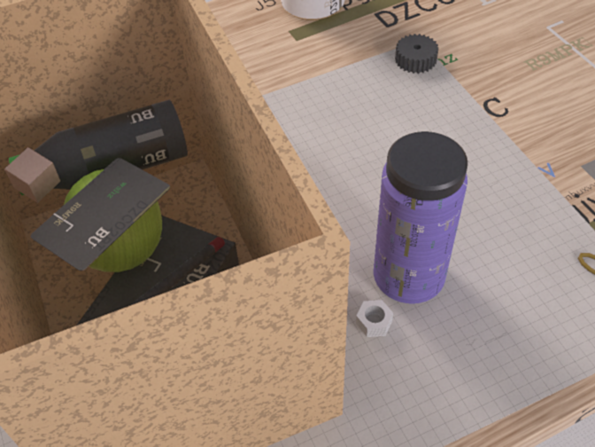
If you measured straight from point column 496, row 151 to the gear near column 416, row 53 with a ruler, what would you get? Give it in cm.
14.2
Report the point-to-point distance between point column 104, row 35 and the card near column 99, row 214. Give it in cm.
15.9
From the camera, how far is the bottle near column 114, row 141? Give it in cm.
55.7
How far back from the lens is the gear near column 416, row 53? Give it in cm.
78.7
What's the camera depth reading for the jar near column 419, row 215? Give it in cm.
52.4
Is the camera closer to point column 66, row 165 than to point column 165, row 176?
Yes
